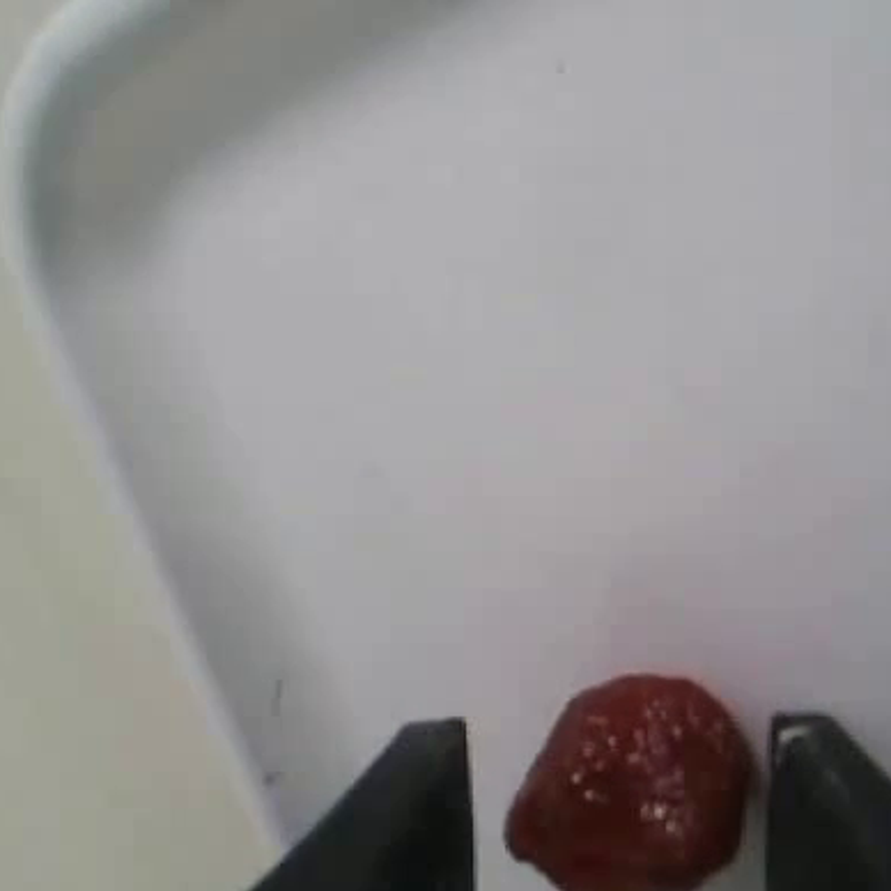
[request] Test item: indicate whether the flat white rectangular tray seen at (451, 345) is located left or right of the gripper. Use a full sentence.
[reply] The flat white rectangular tray is positioned to the gripper's left.
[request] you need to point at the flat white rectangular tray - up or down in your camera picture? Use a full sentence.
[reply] To be aimed dead at the flat white rectangular tray, I should move in my camera view up.
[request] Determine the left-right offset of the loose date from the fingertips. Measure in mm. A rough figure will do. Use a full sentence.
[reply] Measured left/right from the fingertips, the loose date sits 1 millimeter right.
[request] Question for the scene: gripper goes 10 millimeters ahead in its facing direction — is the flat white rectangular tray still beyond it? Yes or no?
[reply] Yes
